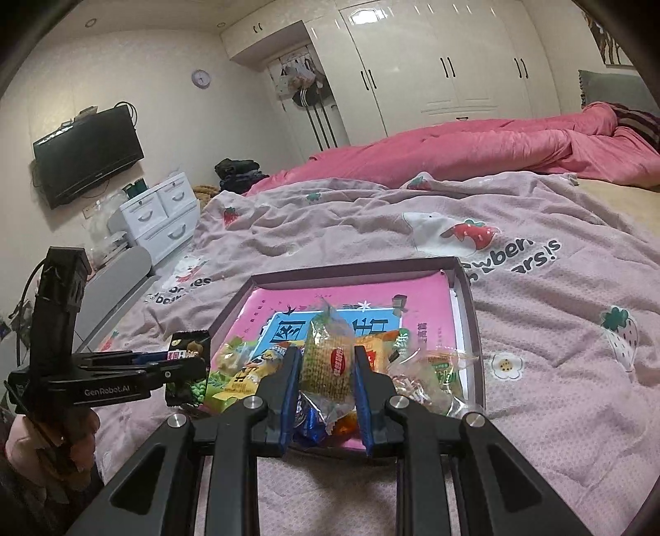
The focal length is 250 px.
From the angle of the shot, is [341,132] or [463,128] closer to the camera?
[463,128]

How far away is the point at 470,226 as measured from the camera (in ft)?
0.991

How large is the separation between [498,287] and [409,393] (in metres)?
0.185

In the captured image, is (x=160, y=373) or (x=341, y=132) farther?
(x=341, y=132)

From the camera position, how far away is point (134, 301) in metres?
1.014

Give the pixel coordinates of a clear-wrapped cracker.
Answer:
(328, 363)

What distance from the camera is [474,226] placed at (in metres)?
0.298

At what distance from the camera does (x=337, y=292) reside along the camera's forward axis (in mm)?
336

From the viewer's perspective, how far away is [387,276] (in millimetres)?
318

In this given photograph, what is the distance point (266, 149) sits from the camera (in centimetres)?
265.2

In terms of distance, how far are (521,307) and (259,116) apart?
10.812 feet

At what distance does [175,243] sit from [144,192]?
38.9cm

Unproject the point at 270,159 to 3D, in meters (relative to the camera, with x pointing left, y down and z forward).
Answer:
(0.683, -1.552, 2.721)

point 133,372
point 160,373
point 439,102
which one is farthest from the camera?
point 439,102

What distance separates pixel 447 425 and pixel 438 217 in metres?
0.341

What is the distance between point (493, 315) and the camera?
221mm

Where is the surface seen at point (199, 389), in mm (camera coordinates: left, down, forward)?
(110, 87, 185)

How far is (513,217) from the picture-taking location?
31.5 cm
